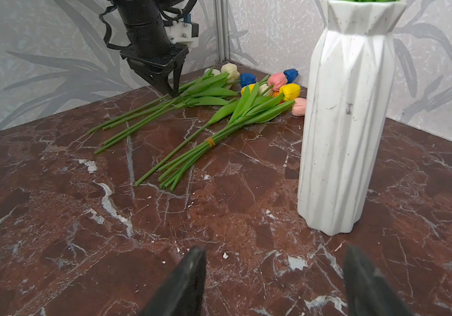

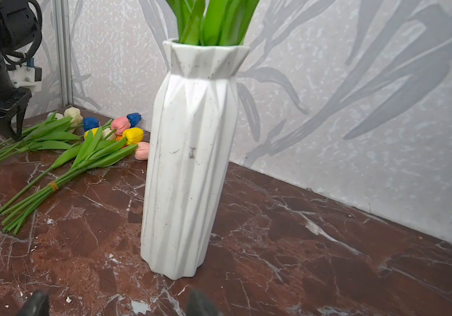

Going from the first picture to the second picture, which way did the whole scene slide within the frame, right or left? left
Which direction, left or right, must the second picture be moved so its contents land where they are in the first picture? right
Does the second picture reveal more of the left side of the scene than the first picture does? no
